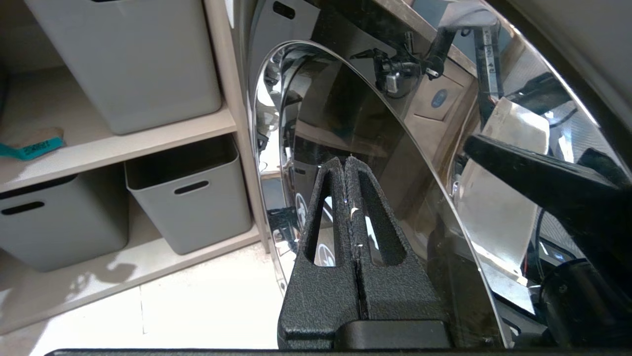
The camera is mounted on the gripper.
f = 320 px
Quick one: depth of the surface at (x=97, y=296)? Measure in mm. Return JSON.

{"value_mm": 841}

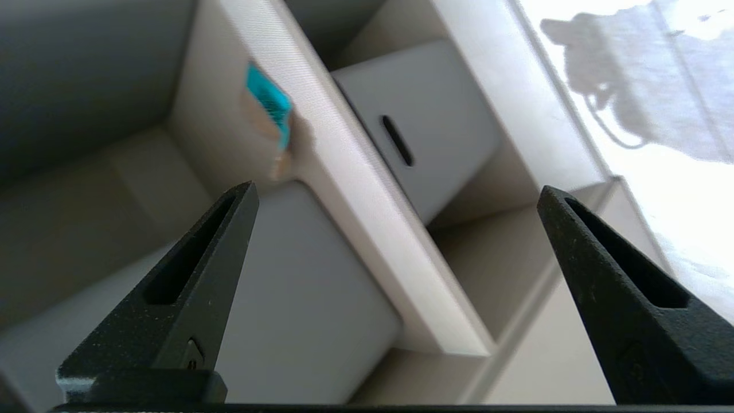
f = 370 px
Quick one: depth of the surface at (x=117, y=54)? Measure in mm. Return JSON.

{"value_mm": 397}

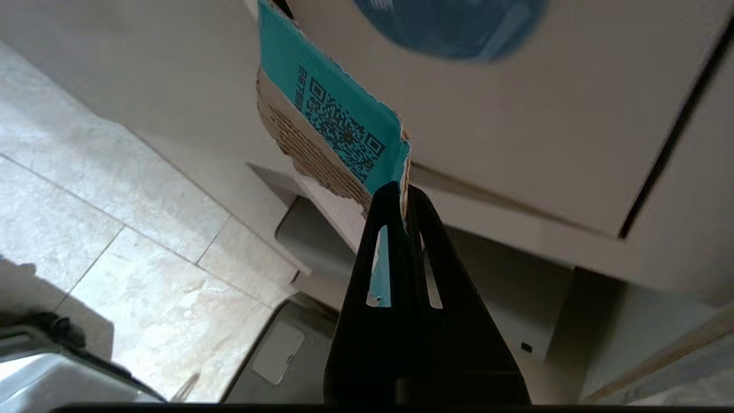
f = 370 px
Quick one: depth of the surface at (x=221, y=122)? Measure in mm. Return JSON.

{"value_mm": 381}

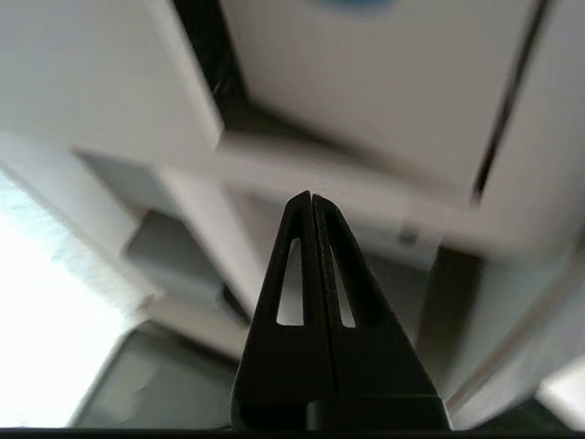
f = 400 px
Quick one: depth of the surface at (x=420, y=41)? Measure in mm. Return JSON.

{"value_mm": 189}

